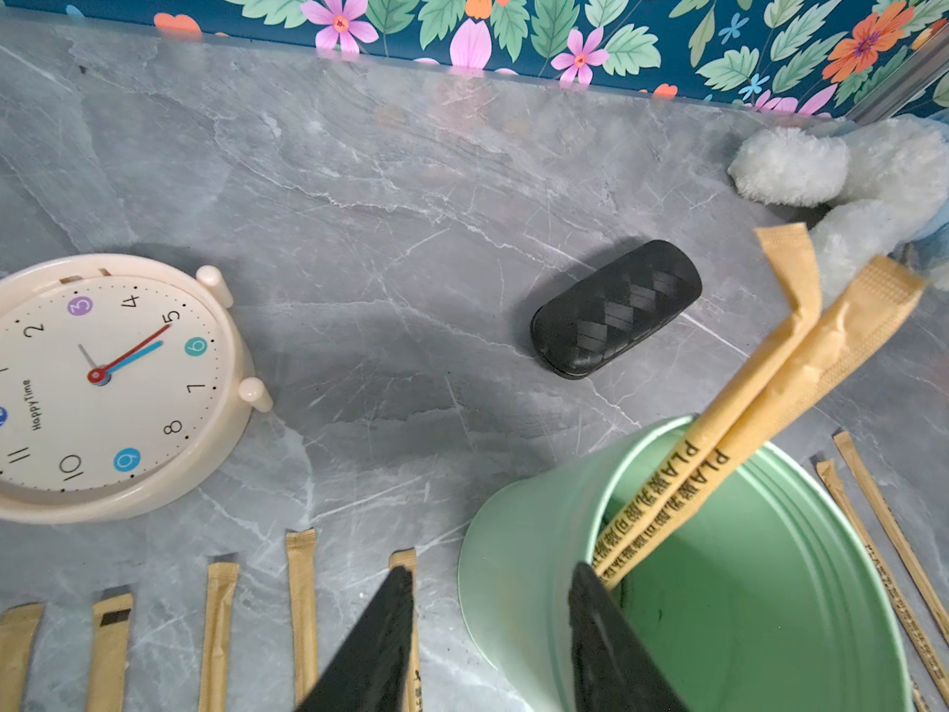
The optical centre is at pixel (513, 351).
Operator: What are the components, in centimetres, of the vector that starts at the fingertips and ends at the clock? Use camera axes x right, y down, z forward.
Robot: (-19.1, -3.5, 9.9)
